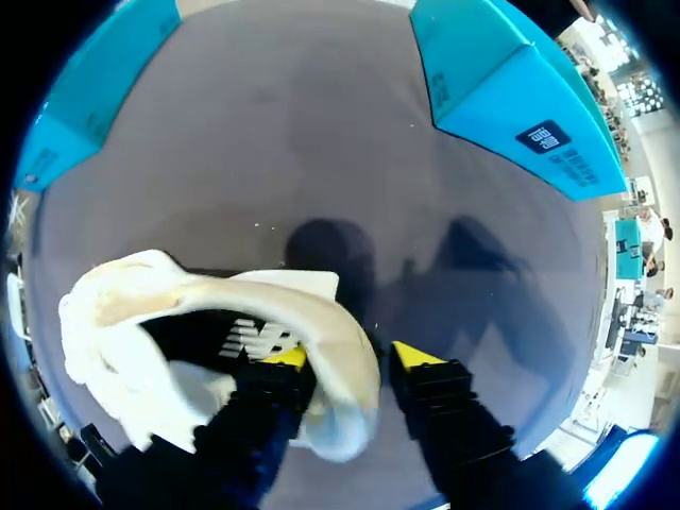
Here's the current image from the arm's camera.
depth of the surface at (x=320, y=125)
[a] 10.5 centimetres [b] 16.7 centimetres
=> [b]
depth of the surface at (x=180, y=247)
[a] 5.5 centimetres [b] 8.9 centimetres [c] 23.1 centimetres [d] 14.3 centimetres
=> [d]
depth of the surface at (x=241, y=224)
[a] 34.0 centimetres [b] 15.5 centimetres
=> [b]
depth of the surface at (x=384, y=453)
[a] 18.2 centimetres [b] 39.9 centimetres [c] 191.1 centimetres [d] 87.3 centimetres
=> [a]
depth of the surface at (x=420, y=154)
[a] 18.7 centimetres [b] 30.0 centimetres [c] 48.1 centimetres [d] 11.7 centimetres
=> [a]
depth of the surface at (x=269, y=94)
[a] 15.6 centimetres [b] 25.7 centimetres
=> [a]
